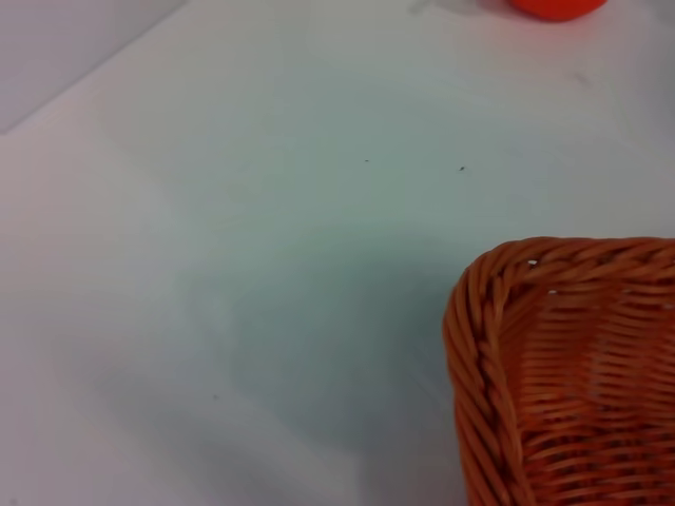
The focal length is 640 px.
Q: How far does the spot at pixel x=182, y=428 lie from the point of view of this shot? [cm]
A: 25.2 cm.
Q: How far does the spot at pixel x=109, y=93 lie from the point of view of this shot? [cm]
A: 33.0 cm.
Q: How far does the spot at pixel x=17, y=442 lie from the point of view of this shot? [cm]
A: 24.9 cm.
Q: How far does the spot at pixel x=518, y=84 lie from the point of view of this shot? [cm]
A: 32.9 cm.
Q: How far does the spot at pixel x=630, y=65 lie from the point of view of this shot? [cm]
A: 33.7 cm.
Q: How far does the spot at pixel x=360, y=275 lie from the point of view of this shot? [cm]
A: 27.8 cm.
